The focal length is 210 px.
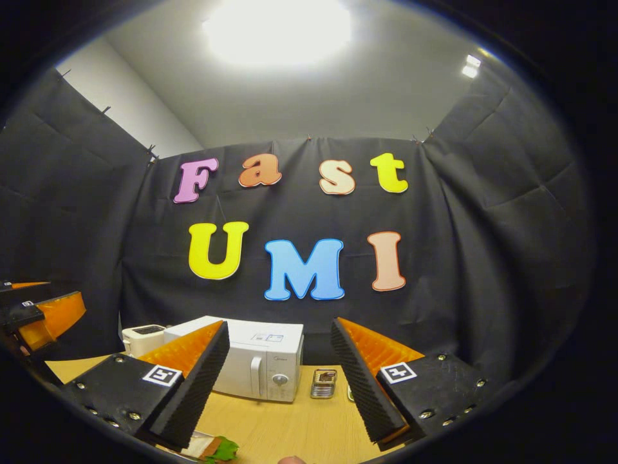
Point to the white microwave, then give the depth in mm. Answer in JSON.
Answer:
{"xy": [259, 368], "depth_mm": 400}

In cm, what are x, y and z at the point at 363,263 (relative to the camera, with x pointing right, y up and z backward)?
(24.0, -15.5, -87.0)

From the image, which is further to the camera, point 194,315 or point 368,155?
point 368,155

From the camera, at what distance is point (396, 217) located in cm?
93.9

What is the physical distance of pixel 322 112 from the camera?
2170 millimetres

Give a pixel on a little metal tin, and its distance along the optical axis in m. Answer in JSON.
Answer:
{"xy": [324, 383], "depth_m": 0.456}

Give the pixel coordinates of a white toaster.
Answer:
(143,336)

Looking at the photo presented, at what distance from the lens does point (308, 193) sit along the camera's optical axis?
0.982 meters

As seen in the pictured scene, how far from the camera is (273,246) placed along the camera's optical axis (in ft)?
2.936

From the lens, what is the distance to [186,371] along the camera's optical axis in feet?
0.210

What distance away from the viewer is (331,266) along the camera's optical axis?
0.867m

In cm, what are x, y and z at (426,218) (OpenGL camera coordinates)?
(59.8, 8.1, -92.6)

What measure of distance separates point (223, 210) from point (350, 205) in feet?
2.034

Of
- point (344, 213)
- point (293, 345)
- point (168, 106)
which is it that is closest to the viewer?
point (293, 345)

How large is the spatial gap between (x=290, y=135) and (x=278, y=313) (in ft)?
8.557

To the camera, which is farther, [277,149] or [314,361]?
[277,149]

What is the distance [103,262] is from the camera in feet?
2.390

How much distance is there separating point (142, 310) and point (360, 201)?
4.418ft

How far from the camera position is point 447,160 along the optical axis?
87.2 centimetres

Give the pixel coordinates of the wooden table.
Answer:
(290,431)

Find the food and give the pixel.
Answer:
(215, 448)

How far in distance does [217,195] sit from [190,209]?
174 mm
